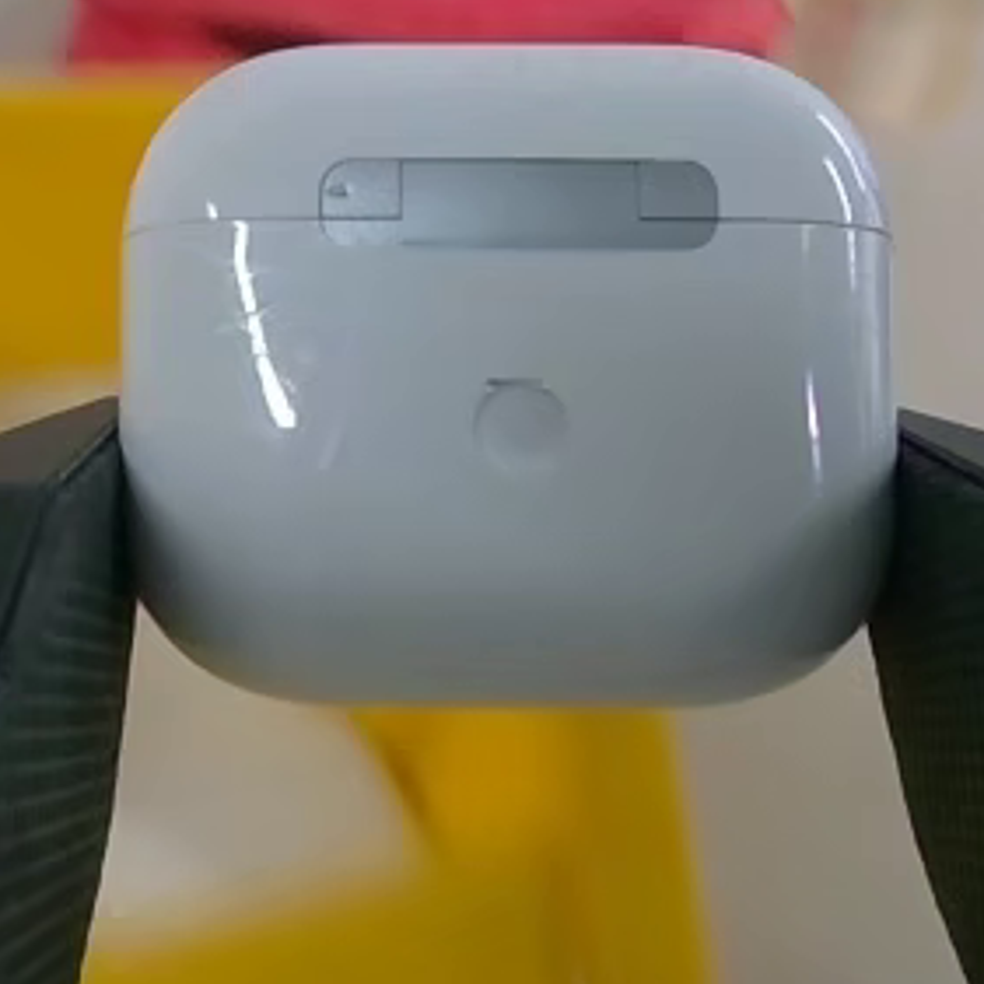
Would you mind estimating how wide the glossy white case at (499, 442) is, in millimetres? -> 50 millimetres
